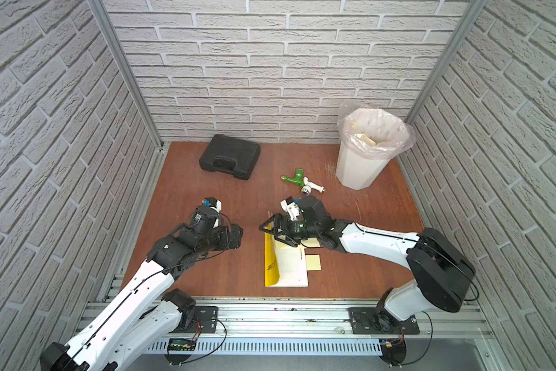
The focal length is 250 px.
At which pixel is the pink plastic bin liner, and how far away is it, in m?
(389, 142), 0.840 m
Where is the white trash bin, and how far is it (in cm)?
(368, 141), 83.2 cm
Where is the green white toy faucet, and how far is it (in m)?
(307, 186), 1.042 m
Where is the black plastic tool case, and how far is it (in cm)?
(233, 156), 109.5 cm
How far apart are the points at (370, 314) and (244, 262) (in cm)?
42.9
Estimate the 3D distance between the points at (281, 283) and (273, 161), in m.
0.55
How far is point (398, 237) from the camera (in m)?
0.52
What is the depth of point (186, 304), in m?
0.66
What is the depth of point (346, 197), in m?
1.04
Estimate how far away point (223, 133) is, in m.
1.22
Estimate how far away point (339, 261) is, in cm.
87.6
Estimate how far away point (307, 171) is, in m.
1.14
